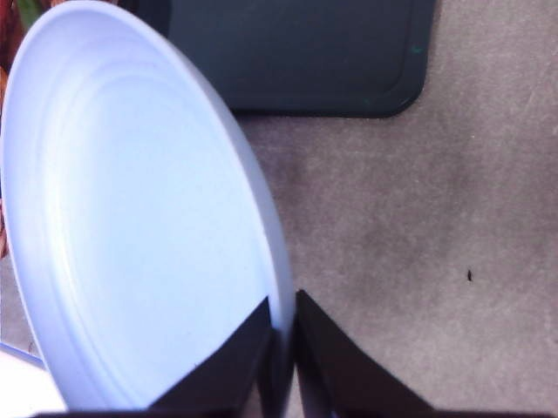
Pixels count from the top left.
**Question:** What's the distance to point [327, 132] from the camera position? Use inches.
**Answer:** approx. 10.3 inches

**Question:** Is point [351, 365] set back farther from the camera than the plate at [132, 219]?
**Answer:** no

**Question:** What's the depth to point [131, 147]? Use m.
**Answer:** approx. 0.168 metres

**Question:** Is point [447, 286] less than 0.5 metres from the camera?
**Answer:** yes

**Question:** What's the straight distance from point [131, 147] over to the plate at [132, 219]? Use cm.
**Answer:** approx. 3.4 centimetres

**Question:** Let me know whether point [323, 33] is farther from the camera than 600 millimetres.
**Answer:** no

